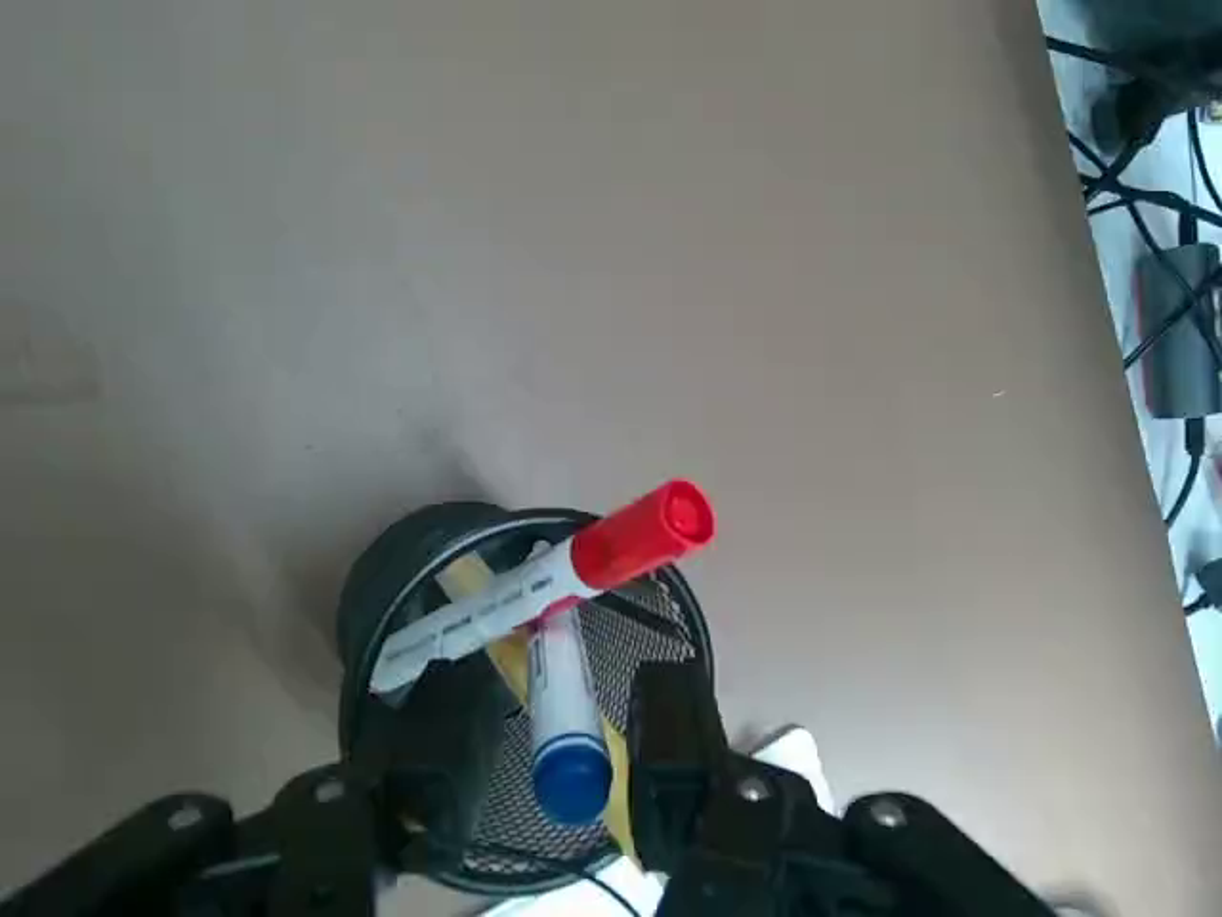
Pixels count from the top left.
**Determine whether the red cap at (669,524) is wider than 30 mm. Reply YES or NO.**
NO

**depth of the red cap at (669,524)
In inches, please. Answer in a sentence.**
From where the picture was taken, the red cap at (669,524) is about 5.7 in away.

